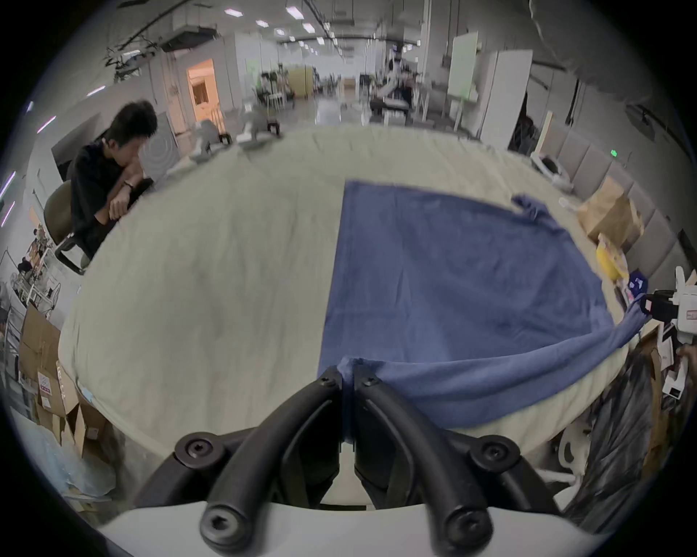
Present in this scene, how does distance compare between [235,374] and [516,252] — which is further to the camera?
[516,252]

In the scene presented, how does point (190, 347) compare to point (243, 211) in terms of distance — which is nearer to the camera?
point (190, 347)

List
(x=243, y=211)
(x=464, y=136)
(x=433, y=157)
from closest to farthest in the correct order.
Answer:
(x=243, y=211) → (x=433, y=157) → (x=464, y=136)

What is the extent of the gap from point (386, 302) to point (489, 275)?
0.596 ft

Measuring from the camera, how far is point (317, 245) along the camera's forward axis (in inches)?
11.62

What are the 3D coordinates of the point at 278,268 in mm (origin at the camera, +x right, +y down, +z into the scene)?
(-95, -16, 270)

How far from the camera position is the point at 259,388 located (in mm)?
180

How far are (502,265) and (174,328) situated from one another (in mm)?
511

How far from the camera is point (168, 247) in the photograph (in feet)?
0.982

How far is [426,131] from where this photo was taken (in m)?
0.773

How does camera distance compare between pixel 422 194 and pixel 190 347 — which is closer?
pixel 190 347

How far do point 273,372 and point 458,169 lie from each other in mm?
674

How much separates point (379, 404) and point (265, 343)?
0.572ft

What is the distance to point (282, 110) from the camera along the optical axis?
3552 millimetres

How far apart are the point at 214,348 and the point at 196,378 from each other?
4.3 centimetres

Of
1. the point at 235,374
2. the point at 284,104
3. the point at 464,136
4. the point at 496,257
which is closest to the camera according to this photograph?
the point at 235,374

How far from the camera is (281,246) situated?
294 millimetres

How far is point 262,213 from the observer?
0.344m

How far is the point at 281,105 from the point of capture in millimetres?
3699

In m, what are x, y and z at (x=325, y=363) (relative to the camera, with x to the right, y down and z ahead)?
(-0.023, 0.086, 0.199)

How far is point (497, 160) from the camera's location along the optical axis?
0.641 meters

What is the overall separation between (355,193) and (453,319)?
0.289 meters

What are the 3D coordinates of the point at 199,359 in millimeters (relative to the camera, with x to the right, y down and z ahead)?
(-176, 94, 191)
